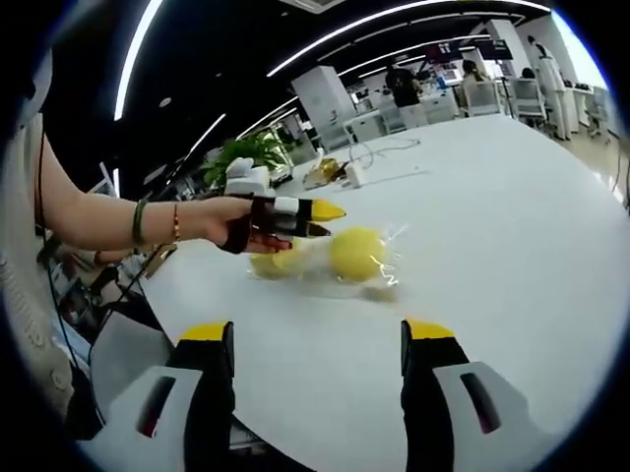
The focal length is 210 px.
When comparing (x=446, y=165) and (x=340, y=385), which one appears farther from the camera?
(x=446, y=165)

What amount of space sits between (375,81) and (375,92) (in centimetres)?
40.8

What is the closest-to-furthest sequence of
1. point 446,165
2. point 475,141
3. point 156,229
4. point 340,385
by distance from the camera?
1. point 340,385
2. point 156,229
3. point 446,165
4. point 475,141

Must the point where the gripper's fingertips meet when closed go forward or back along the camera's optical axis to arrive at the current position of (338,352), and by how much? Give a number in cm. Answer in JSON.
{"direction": "forward", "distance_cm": 7.0}

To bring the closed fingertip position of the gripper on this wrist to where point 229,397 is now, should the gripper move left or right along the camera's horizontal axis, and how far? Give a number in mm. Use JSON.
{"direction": "left", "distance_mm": 50}

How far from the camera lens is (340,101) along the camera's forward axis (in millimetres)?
4640

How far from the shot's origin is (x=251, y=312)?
1.058ft

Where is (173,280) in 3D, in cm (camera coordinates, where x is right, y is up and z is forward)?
(-58.5, -19.6, 68.9)

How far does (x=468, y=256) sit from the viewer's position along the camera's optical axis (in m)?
0.209

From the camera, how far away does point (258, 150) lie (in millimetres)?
803

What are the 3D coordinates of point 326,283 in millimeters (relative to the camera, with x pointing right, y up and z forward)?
(14, -75, 302)

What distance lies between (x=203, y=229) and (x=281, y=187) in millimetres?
803

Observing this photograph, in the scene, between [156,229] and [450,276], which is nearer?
[450,276]

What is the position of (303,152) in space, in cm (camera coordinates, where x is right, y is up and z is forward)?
(-33.6, 208.7, 511.3)

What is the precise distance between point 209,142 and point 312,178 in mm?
5522

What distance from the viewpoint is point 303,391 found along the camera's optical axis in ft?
0.560

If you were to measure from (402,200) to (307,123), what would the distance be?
5719mm

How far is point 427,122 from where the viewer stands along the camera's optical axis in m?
2.208

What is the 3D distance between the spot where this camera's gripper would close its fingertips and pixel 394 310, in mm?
116

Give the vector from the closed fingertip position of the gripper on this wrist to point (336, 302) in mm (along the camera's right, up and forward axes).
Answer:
(14, -36, 134)

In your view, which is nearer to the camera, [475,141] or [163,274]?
[475,141]

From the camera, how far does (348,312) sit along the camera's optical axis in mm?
239

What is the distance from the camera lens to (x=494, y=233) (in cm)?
20.5

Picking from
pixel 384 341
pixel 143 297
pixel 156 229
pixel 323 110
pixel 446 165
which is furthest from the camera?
pixel 323 110

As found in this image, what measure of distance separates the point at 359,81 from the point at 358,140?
11.007 feet

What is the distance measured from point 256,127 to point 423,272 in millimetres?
5824

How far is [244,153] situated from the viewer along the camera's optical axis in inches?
30.74
